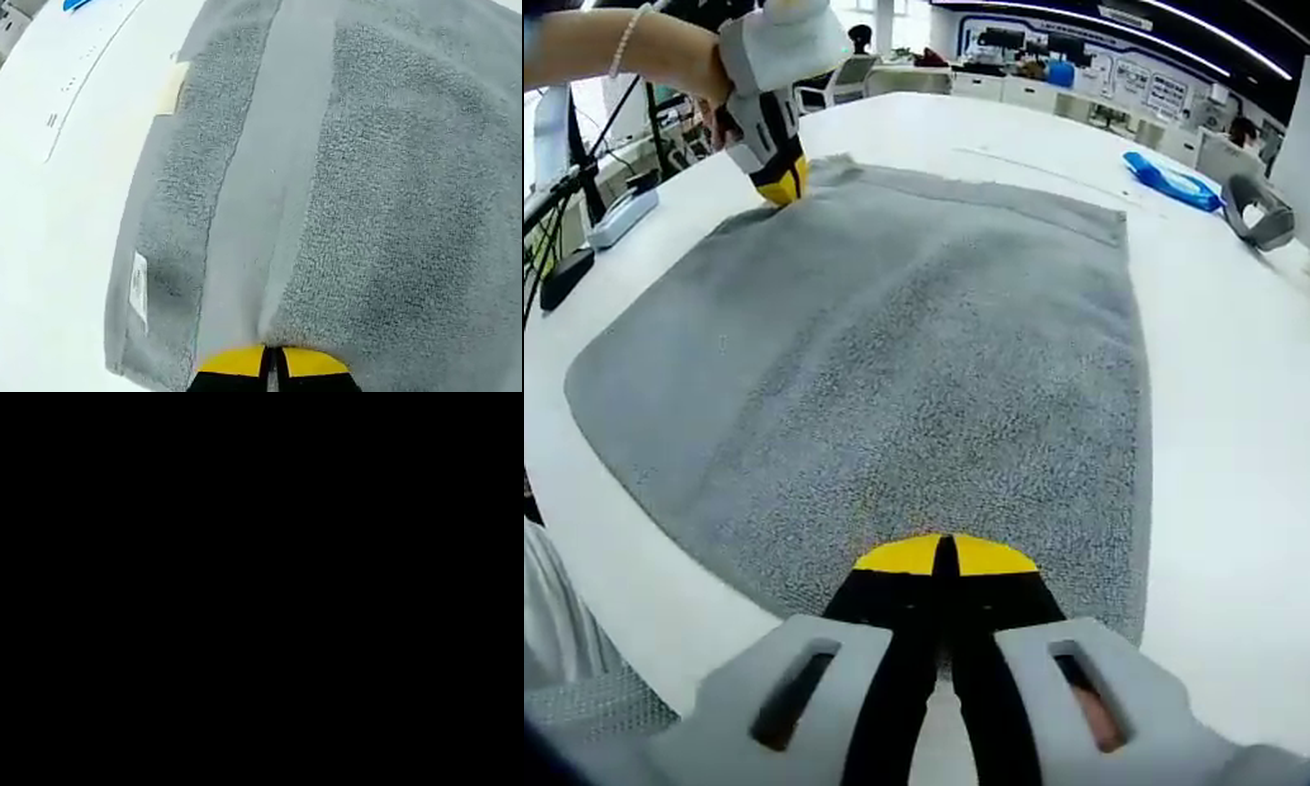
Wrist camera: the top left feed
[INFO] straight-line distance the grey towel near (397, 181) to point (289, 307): 76 mm
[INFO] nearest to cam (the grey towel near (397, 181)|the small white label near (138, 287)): the grey towel
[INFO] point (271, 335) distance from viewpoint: 108 mm
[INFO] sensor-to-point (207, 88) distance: 158 mm
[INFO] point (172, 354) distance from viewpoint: 119 mm
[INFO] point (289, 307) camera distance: 112 mm
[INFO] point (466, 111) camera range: 114 mm
